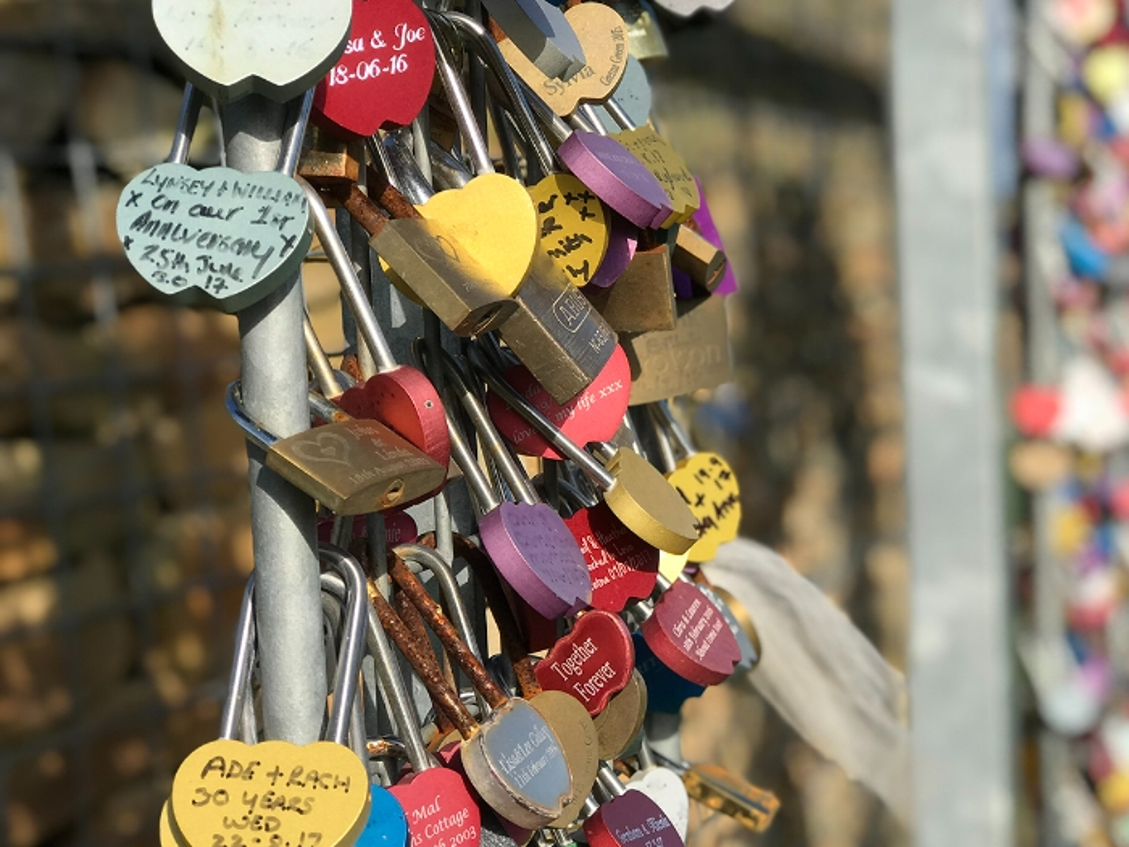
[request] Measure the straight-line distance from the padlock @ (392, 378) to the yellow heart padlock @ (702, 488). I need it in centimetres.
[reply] ~18.2 cm.
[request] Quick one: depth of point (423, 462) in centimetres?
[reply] ~48.4 cm.
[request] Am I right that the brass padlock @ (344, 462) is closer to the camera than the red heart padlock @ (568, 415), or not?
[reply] Yes.
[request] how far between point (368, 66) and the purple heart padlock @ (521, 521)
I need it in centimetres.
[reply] ~12.4 cm.
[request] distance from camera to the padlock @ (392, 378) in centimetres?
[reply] ~48.9 cm.
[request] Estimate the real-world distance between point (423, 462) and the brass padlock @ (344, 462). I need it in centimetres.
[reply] ~2.3 cm.
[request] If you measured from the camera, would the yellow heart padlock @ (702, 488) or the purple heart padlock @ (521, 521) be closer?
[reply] The purple heart padlock.
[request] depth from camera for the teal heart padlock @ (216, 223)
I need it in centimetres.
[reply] ~47.1 cm.
